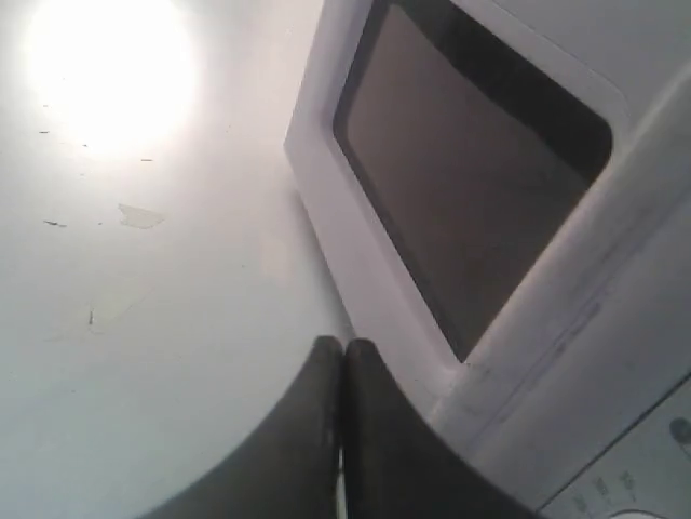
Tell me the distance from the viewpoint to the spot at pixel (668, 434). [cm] ~14.3cm
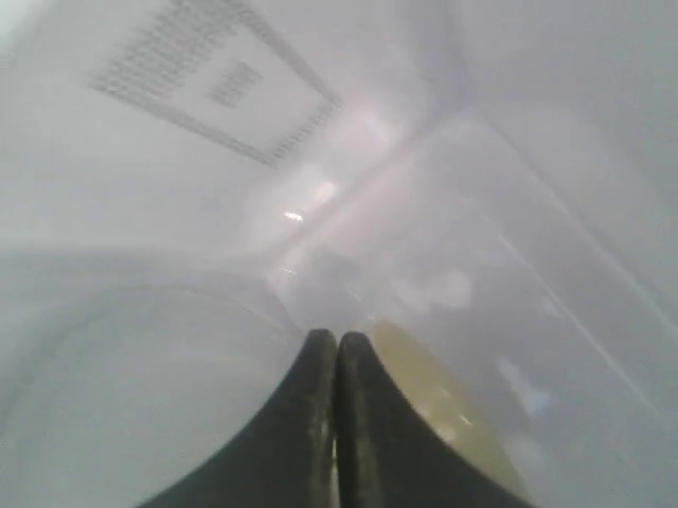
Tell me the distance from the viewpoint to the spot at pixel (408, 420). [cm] ~8.1cm
